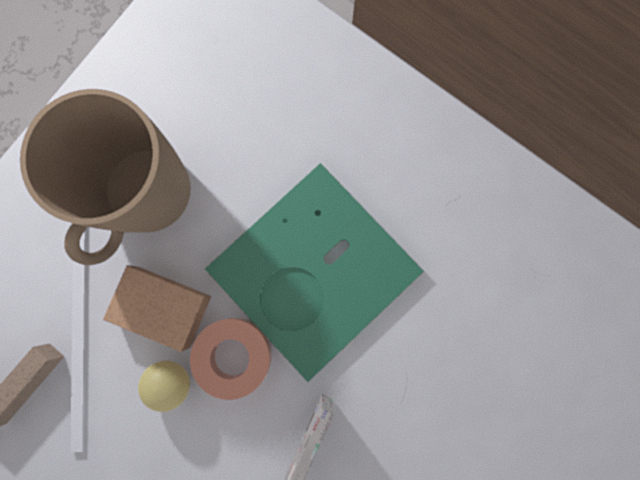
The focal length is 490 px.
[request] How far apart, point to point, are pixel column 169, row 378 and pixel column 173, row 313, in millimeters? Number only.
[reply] 50
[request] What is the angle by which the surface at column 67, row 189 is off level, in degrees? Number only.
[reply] 86
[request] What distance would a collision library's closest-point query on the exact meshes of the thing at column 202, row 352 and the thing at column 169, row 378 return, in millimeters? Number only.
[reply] 4
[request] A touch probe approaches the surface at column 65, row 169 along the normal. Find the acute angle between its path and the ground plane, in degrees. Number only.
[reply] 4
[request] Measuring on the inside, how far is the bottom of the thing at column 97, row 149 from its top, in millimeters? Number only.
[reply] 107
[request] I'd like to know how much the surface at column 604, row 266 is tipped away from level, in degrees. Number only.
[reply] 0
